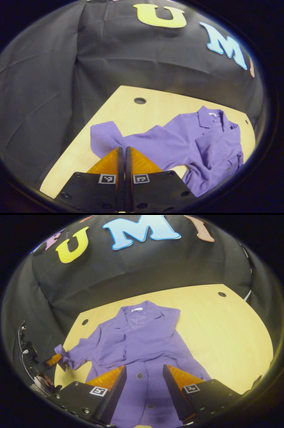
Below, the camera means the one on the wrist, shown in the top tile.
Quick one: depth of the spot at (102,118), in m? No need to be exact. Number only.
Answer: 0.32
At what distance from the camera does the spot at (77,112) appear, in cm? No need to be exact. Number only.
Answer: 73
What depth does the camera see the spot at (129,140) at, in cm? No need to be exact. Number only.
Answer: 25
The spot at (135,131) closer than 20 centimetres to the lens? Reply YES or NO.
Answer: NO
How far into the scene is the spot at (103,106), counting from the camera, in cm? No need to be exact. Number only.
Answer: 39
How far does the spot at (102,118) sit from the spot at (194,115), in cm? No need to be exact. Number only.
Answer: 39
